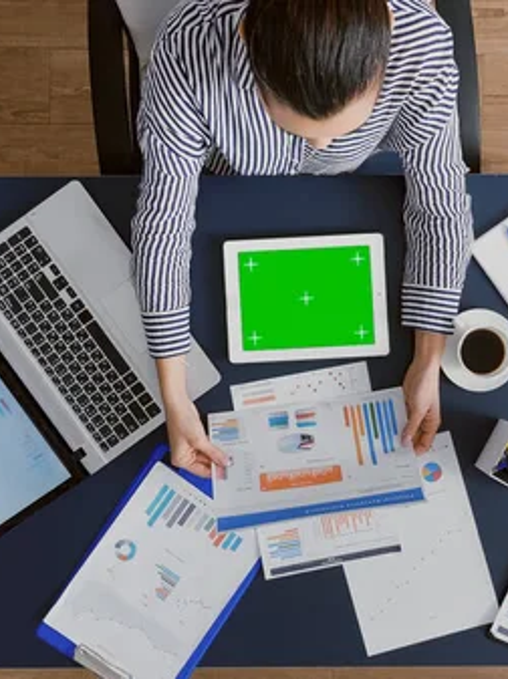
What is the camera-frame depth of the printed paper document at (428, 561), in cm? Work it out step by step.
Opposite edges: (436, 436), (488, 623)
Real size parallel to the image plane ≈ 27.9 cm
Size in the image = √((488 − 436)² + (623 − 436)²) = 194 px
Focal length ≈ 880 px
Distance = focal length × real size ÷ size in the image = 880 × 27.9 ÷ 194 = 126.6 cm
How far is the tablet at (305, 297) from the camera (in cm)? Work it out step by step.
Opposite edges: (224, 296), (387, 296)
Real size parallel to the image plane ≈ 23.6 cm
Size in the image = 387 − 224 = 163 px
Distance = focal length × real size ÷ size in the image = 880 × 23.6 ÷ 163 = 127.4 cm
